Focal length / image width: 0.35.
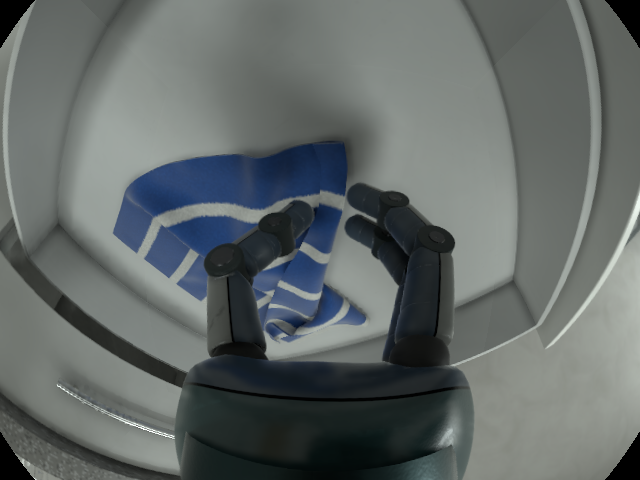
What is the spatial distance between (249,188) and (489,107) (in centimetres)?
17.5

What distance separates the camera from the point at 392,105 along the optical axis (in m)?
0.112

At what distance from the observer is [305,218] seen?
0.107m

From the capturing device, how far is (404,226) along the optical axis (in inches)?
3.19

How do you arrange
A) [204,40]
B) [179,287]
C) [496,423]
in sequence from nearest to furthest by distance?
[204,40], [179,287], [496,423]

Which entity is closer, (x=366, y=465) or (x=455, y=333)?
(x=366, y=465)

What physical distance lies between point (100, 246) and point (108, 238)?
3.8cm

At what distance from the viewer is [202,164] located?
0.447ft

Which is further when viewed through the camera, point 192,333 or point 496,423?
point 496,423

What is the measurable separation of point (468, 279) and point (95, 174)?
415 millimetres

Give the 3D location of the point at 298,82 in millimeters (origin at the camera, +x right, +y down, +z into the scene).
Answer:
(-12, -89, 105)

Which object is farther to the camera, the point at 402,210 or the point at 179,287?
the point at 179,287

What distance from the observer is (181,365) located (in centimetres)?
27.8

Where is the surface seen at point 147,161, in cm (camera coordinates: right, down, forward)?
(-13.5, -6.1, 13.2)

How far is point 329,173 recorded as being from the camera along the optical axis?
140mm

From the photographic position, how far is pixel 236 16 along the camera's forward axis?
0.243 feet

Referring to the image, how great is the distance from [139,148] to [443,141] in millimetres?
221

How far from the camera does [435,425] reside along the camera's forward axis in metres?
0.026

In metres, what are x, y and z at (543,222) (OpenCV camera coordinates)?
(0.177, -0.014, 0.115)

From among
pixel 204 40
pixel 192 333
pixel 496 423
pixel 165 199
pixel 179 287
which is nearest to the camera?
pixel 204 40

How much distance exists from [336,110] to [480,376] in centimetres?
290.4

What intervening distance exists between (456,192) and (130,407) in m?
0.420

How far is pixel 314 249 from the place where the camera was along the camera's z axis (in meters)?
0.172
